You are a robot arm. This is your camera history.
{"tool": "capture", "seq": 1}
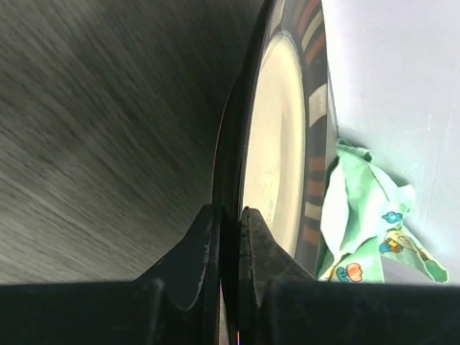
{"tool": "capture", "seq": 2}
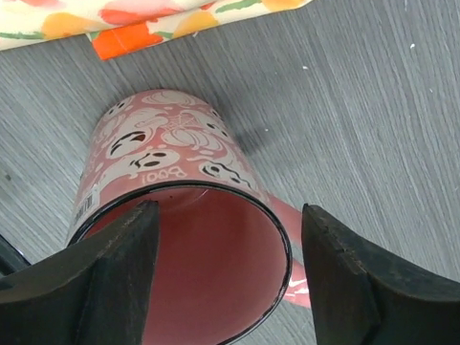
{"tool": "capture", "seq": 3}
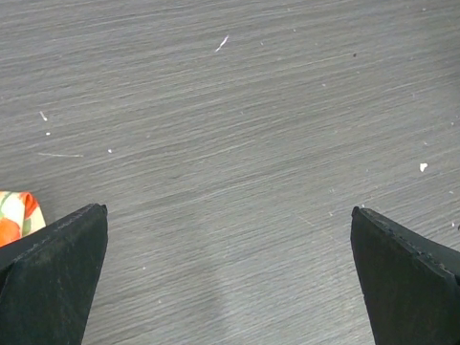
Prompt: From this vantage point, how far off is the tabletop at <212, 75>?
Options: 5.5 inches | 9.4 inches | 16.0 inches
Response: 16.0 inches

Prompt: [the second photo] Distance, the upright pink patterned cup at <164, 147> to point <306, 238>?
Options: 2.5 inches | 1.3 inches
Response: 2.5 inches

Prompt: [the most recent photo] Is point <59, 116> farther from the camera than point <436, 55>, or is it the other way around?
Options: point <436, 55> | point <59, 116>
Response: point <436, 55>

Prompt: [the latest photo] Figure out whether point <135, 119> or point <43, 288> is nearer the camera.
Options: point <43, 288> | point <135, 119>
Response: point <43, 288>

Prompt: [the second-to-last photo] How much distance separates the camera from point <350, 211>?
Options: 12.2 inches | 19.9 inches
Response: 12.2 inches

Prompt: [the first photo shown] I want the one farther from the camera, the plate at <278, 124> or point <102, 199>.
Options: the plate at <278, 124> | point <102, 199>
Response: the plate at <278, 124>

